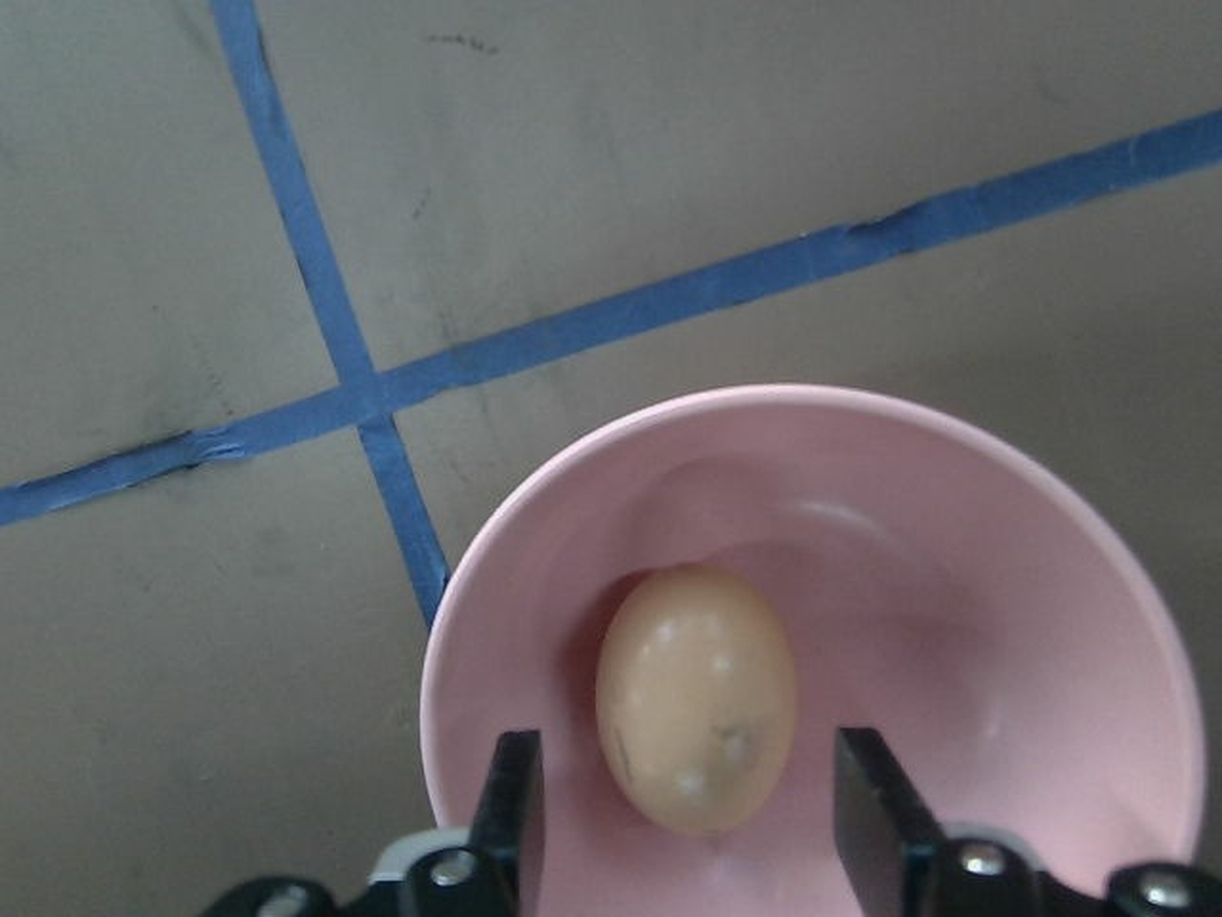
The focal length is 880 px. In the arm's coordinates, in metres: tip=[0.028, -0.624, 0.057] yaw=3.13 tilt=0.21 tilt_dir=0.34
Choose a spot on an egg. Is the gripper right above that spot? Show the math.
Egg: at (697, 673)
Where the gripper would land: (694, 736)
Error right in the image ≈ 0.001 m
Error up in the image ≈ 0.012 m
Image right, in the arm's axes = (cos(yaw), sin(yaw)) = (cos(3.13), sin(3.13)) = (-1.000, 0.012)
Image up, in the arm's axes = (-sin(yaw), cos(yaw)) = (-0.012, -1.000)
Move = error right * image right + error up * image up = 0.001 * (-1.000, 0.012) + 0.012 * (-0.012, -1.000) = (-0.001, -0.012) m
Target = tip + move = (0.028, -0.624) + (-0.001, -0.012) = (0.027, -0.636) m
Length of the move = sqrt((-0.001)^2 + (-0.012)^2) = 0.012 m
Lined up (within 0.02 m)? 0.012 < 0.02, so yes
